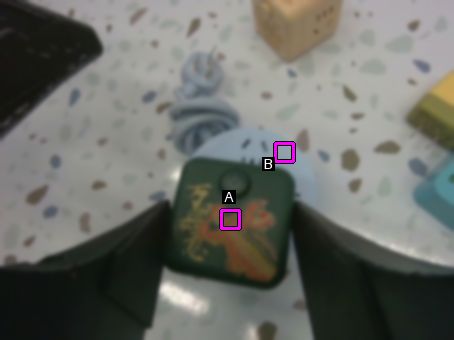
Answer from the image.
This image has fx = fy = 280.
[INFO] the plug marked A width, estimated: 5.7 centimeters
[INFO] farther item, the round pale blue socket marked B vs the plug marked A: the round pale blue socket
